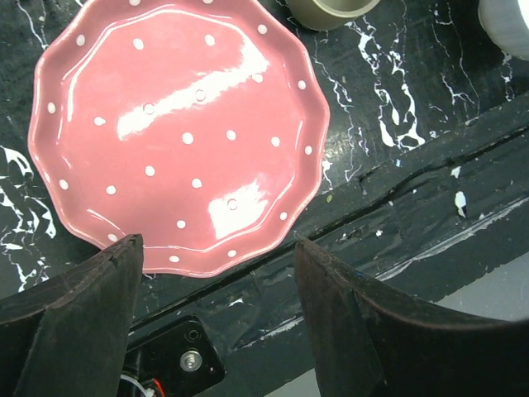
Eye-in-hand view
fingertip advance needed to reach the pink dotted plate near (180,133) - 11.2 centimeters
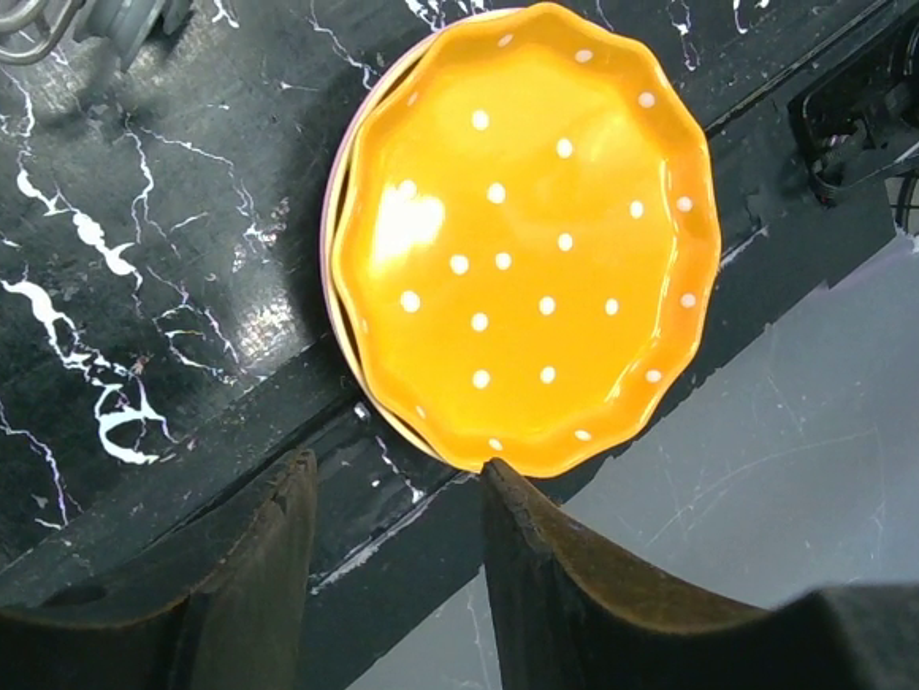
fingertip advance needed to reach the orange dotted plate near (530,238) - 16.2 centimeters
